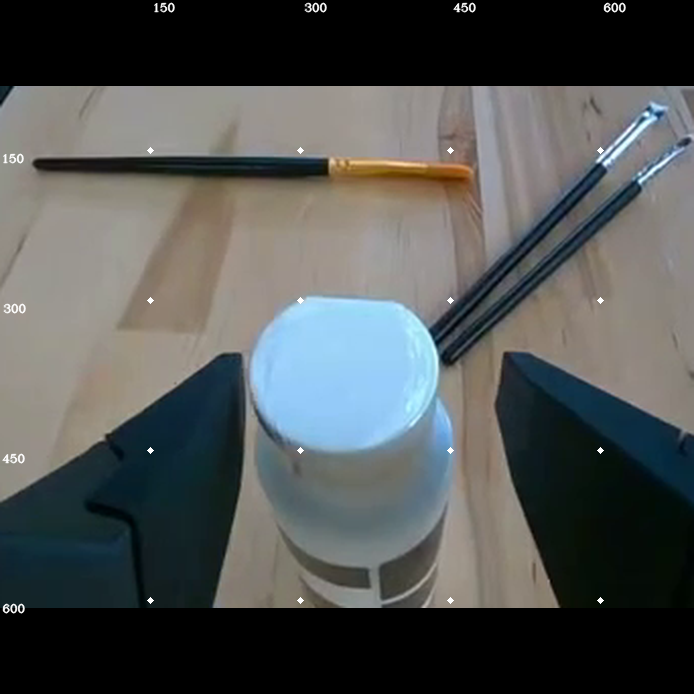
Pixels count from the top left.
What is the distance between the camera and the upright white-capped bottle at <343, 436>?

Estimated at 8.6cm.

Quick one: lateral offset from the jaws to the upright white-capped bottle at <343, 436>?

0.7cm to the left to line up with the upright white-capped bottle at <343, 436>.

